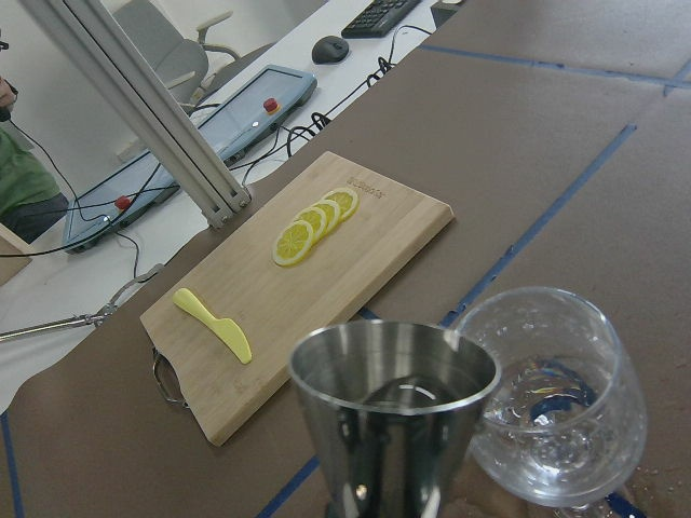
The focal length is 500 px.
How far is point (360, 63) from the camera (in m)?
1.087
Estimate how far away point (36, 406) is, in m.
0.630
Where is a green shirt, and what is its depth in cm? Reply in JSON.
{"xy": [27, 182], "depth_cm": 138.7}
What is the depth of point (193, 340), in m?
0.554
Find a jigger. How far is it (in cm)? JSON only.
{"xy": [392, 414], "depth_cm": 16.3}
